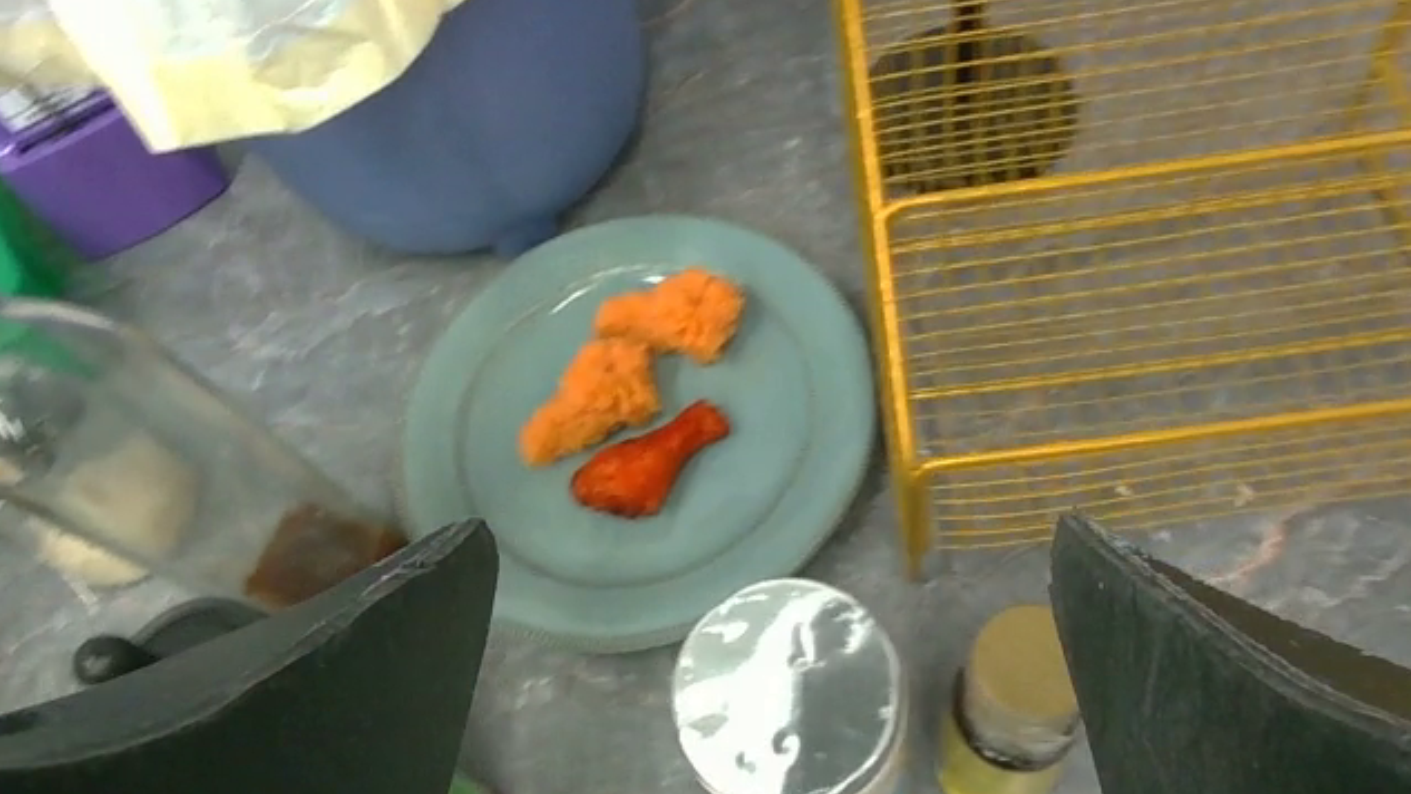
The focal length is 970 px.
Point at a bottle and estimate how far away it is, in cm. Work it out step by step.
Pixel: (56, 413)
Opposite edges: (40, 516), (136, 330)
Size in pixels = √((136 − 40)² + (516 − 330)²) = 209 px
True size ≈ 5.7 cm
Distance from the camera = focal length × true size / size in pixels = 970 × 5.7 / 209 = 26.5 cm
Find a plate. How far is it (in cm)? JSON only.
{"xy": [607, 581], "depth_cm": 40.6}
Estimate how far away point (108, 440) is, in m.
0.263
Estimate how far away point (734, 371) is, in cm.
44.5
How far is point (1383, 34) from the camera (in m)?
0.496
